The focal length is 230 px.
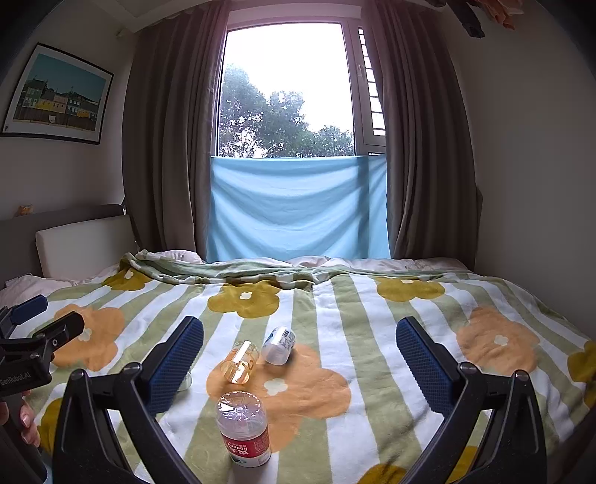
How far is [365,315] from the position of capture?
596 millimetres

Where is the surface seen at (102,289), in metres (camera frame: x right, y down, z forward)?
(-0.724, 0.133, 0.610)

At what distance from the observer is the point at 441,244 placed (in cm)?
113.5

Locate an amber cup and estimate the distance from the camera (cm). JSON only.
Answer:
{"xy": [240, 362], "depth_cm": 38.7}

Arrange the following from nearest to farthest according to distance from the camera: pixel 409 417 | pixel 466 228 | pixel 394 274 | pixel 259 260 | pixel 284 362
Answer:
pixel 409 417 < pixel 284 362 < pixel 394 274 < pixel 259 260 < pixel 466 228

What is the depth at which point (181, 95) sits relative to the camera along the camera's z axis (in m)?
0.92

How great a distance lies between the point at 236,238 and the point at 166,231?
16.50 inches

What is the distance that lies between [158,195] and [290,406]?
47.34 inches

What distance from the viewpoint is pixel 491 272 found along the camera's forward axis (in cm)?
89.2

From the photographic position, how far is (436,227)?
1.11 m

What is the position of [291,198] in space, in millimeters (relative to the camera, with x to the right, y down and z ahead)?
(-35, -308, 1276)

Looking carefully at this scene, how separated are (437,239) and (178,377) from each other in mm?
1355

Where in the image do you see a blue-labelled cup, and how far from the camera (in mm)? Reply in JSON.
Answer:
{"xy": [279, 346], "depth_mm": 444}

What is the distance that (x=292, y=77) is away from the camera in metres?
1.13

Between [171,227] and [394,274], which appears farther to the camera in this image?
[171,227]

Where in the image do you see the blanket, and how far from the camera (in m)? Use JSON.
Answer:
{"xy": [372, 372], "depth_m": 0.402}

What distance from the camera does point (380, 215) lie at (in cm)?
126.8

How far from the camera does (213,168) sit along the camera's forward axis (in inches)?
48.00

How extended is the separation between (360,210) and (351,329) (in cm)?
88.2

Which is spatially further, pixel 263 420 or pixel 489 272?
pixel 489 272
